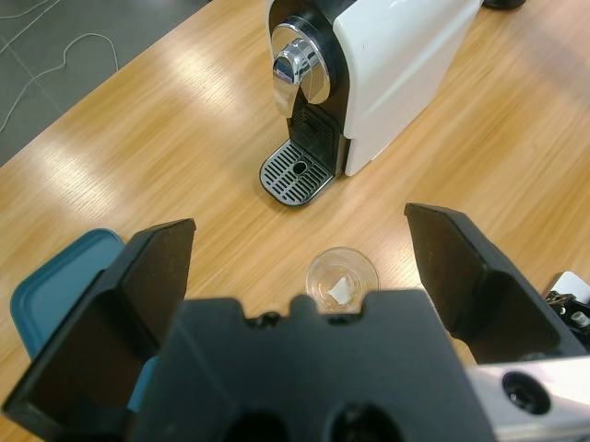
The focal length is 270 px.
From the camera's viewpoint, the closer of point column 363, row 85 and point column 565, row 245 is point column 363, row 85.
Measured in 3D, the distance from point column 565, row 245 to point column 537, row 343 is 39.6cm.
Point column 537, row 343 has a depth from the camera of 6.3cm.
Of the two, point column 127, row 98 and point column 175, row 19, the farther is point column 175, row 19.
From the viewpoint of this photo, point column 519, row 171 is 37.0cm away.
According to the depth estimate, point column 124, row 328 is 7.8cm from the camera.
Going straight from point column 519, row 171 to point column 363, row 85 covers 29.4cm.
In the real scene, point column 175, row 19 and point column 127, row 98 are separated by 153.9cm, point to point.
